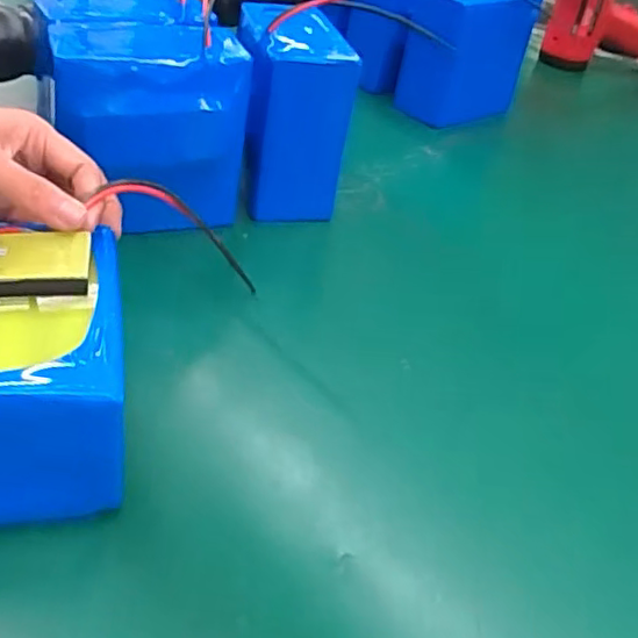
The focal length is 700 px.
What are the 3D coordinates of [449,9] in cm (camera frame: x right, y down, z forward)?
(14.2, -34.2, 73.7)

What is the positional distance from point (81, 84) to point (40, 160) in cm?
8.2

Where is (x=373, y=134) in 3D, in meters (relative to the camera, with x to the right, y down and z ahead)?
(0.058, -0.206, 0.754)

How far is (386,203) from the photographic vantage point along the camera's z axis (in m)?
0.633

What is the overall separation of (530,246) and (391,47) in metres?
0.307

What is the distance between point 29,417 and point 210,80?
0.269 metres

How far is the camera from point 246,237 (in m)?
0.559

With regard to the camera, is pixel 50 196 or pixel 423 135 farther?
pixel 423 135

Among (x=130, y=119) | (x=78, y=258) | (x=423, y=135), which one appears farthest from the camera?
(x=423, y=135)

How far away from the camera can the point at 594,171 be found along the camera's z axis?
0.772m

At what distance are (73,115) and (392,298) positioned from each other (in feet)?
0.888

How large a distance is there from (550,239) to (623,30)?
51.6 cm

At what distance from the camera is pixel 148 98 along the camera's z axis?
45.4cm

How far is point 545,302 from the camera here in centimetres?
56.0

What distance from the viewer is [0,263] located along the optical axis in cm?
34.2

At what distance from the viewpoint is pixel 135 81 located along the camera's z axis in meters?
0.451

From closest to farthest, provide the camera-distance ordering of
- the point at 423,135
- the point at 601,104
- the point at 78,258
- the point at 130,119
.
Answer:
the point at 78,258
the point at 130,119
the point at 423,135
the point at 601,104

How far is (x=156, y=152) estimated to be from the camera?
480mm

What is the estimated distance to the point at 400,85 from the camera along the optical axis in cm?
79.2

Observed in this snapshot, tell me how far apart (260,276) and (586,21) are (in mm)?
701

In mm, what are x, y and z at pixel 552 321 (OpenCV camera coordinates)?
(169, -4, 547)

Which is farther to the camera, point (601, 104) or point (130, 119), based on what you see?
point (601, 104)

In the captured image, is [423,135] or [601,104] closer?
[423,135]
